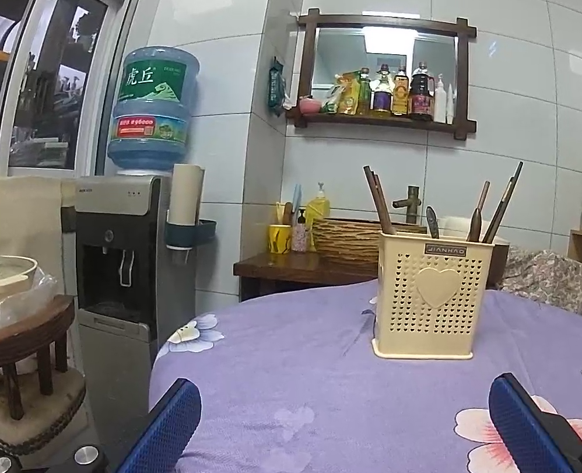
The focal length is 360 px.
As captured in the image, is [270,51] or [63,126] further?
[270,51]

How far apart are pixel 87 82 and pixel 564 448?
4.564 feet

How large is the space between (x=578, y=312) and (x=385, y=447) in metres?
0.972

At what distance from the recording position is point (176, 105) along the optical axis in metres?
1.007

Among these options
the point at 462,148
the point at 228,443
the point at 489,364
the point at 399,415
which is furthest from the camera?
the point at 462,148

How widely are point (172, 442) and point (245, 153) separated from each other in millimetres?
1100

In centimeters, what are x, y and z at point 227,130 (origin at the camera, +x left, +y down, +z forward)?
(21.6, -34.9, 114.0)

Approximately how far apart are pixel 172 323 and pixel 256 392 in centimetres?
81.7

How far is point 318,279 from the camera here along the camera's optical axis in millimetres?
1022

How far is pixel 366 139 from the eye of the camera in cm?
141.9

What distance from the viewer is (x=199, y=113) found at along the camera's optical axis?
1.161 metres

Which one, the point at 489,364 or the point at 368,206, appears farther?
the point at 368,206

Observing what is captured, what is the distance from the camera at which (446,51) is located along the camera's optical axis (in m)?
1.312

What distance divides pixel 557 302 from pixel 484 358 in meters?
0.700

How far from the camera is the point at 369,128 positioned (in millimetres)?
1413

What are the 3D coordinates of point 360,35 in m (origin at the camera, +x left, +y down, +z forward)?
(-0.270, -0.901, 1.398)

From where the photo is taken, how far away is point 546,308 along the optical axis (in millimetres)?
615

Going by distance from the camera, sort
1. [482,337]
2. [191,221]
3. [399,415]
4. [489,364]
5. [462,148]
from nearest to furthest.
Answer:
[399,415] → [489,364] → [482,337] → [191,221] → [462,148]

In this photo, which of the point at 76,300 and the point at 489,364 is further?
the point at 76,300

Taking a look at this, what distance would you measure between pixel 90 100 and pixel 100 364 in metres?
0.873

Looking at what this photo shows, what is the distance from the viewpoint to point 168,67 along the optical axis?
3.130 feet

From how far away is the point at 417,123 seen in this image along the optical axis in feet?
4.222

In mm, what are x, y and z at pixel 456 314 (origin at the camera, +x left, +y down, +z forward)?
(-204, 94, 403)
